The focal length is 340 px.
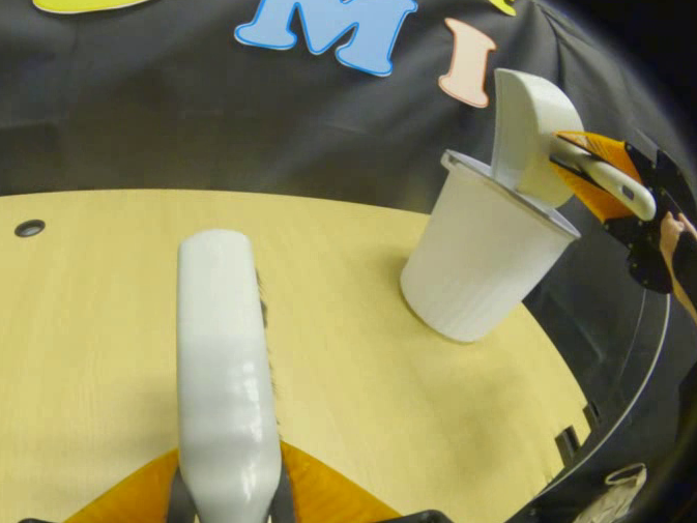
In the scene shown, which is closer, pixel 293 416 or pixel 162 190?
pixel 293 416

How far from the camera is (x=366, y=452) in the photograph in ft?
0.900

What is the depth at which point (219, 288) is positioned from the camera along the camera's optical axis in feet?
0.429

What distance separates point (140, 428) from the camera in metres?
0.202

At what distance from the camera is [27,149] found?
373mm

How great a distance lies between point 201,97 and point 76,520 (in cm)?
69.6

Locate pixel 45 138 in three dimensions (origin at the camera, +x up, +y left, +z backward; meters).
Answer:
(0.306, 0.535, -0.386)

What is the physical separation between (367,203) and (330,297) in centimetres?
49.5

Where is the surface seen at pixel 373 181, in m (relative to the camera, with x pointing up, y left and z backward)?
(0.236, -0.077, -0.855)

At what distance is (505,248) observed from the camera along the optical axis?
38.1 cm

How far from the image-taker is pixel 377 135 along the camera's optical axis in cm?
77.4

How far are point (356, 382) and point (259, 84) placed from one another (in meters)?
0.629

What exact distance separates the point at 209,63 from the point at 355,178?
18.23 inches

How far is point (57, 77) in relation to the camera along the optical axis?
0.330 meters

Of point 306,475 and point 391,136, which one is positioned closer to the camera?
point 306,475

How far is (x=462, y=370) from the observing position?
42.8cm

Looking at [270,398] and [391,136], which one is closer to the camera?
[270,398]
